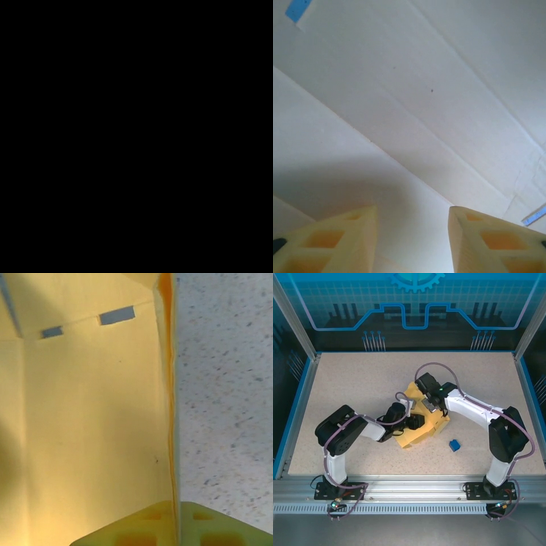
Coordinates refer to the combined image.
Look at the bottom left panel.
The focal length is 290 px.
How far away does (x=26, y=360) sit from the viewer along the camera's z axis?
18.5 cm

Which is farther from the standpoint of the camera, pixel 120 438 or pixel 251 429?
pixel 251 429

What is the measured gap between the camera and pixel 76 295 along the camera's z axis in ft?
0.610

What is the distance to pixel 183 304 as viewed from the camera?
21.6cm

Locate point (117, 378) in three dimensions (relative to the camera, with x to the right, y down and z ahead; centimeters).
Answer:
(-1.3, -2.1, 19.8)

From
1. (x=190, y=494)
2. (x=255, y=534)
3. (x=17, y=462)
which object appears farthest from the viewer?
(x=190, y=494)

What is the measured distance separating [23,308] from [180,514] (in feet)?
0.523

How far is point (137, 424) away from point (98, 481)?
0.045 meters

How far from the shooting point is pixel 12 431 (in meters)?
0.185

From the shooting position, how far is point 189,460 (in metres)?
0.218

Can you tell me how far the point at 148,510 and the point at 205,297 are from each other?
0.617 feet

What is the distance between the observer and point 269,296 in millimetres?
236

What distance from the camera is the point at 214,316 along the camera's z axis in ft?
0.730

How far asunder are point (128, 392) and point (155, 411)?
0.91 inches

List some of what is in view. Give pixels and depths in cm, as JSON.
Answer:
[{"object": "box", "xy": [86, 415], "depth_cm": 19.3}]

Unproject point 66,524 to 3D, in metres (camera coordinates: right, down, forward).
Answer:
(-0.044, 0.073, 0.190)

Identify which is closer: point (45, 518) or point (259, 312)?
point (45, 518)

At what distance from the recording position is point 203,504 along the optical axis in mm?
221
